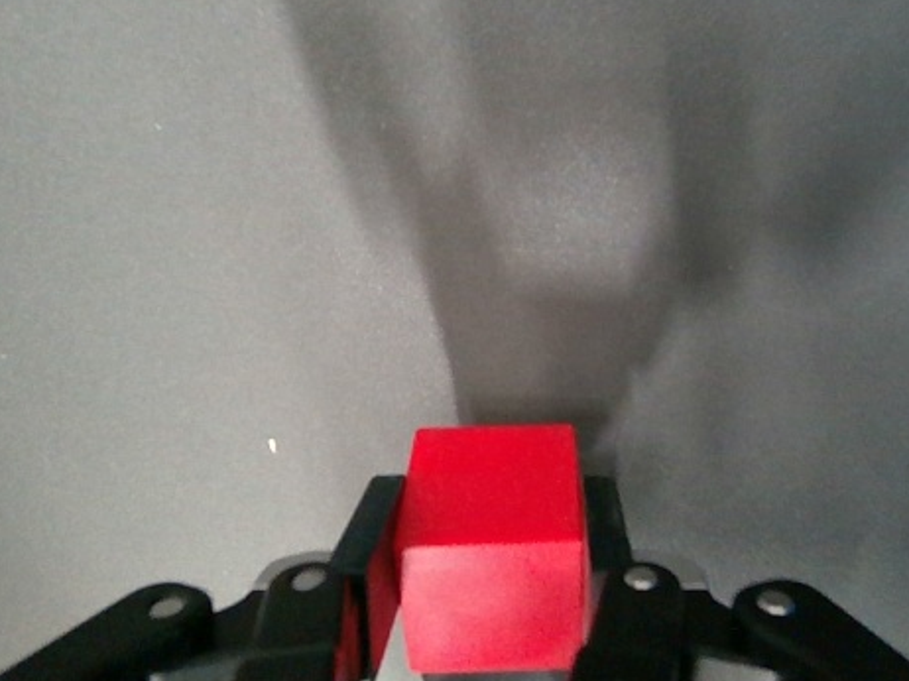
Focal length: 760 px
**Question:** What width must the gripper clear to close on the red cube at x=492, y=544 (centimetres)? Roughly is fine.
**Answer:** 3 centimetres

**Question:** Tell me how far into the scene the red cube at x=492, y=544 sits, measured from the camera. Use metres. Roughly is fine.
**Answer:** 0.14 metres

